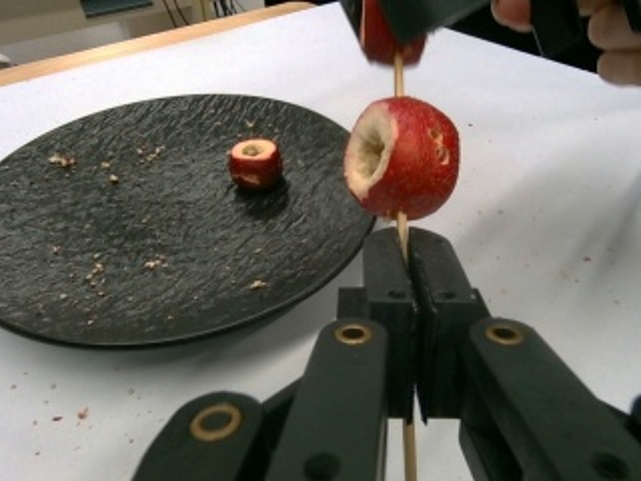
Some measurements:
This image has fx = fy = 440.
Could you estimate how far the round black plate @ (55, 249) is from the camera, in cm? I'd say 21.6 centimeters.
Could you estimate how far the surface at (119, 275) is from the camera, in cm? I'd say 20.6 centimeters.
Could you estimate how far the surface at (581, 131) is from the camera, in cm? I'd say 32.6 centimeters.
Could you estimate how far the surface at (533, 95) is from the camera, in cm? I'd say 37.3 centimeters.
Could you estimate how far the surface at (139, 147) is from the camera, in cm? I'd say 28.3 centimeters.
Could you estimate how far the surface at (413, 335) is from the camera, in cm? I'd say 7.9 centimeters.
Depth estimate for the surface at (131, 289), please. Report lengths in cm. I'd say 19.8 centimeters.
